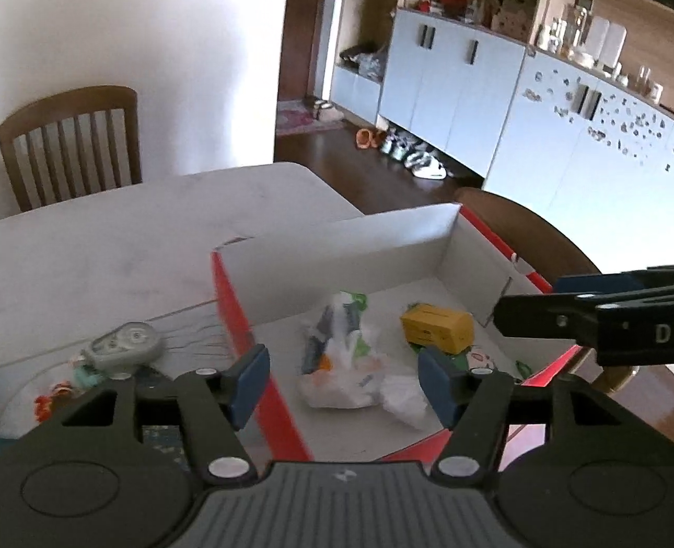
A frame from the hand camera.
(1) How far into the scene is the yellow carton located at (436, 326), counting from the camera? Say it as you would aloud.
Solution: thirty-four centimetres
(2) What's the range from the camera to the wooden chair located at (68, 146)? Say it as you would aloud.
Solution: eighty-seven centimetres
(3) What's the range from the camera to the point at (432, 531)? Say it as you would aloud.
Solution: four centimetres
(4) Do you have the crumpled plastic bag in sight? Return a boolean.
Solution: true
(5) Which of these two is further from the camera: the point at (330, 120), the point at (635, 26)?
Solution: the point at (330, 120)
